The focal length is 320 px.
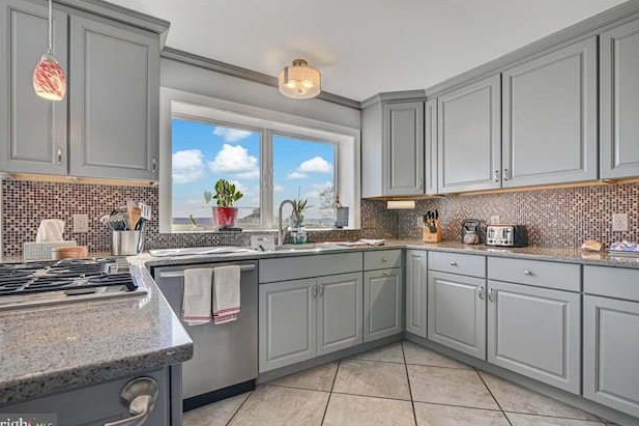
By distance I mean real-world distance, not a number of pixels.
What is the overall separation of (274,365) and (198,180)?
5.10 feet

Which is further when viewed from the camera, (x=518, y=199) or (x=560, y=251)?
(x=518, y=199)

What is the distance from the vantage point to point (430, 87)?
2980 millimetres

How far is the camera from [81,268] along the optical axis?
1.29 metres

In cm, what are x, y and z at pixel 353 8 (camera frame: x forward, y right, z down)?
(188, 20, -119)

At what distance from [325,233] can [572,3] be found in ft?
7.70

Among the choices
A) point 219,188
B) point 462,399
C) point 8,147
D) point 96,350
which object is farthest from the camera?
point 219,188

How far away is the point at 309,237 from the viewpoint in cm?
305

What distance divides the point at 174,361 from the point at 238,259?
150cm

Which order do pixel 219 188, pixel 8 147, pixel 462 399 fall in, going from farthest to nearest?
pixel 219 188 > pixel 462 399 > pixel 8 147

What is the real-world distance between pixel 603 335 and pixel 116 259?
2.60m

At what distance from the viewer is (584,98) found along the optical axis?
81.1 inches

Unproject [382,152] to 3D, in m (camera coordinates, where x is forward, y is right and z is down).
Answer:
(3.18, 0.62, -0.59)

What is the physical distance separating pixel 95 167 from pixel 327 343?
6.29ft

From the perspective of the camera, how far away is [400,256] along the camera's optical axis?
283cm

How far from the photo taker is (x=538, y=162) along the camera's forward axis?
2.29 metres

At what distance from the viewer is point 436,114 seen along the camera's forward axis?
2.97 meters

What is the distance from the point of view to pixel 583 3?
1844 mm

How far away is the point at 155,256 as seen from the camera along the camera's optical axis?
6.15 ft

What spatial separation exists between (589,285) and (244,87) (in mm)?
2726

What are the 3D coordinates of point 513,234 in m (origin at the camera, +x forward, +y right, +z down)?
(2.52, 1.51, 0.17)

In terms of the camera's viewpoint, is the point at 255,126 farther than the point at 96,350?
Yes

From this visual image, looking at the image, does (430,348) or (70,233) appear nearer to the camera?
(70,233)
